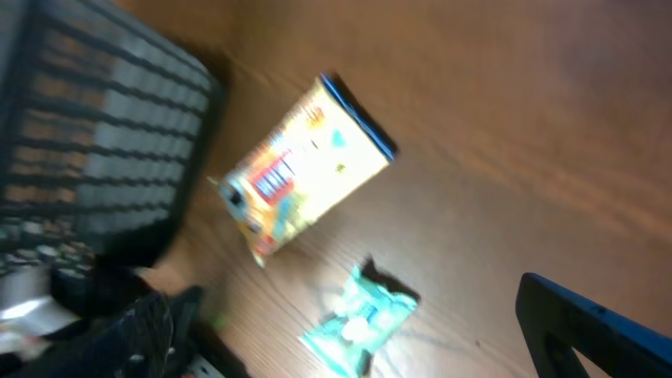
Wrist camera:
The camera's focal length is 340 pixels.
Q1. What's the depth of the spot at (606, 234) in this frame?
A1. Estimated at 31.5 cm.

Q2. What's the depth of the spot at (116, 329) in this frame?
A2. Estimated at 7.1 cm.

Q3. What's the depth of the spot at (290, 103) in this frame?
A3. Estimated at 46.7 cm.

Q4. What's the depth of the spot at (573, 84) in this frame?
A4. Estimated at 33.2 cm.

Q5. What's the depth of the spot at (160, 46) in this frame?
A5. Estimated at 40.0 cm.

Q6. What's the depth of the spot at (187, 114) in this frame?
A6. Estimated at 46.4 cm.

